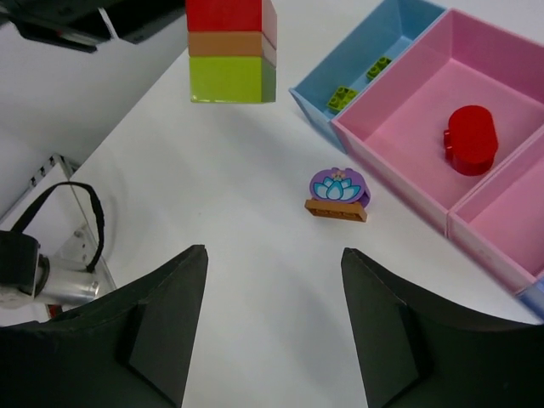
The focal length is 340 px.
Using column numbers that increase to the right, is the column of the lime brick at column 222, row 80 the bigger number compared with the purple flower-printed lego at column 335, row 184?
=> No
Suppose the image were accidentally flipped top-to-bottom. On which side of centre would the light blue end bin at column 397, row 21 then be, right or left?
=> Right
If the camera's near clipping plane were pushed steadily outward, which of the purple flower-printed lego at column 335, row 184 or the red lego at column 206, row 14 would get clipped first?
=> The red lego
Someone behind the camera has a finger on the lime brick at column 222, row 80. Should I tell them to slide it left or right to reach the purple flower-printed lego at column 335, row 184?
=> Right
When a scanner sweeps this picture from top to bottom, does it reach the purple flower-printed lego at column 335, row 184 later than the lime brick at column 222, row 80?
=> Yes
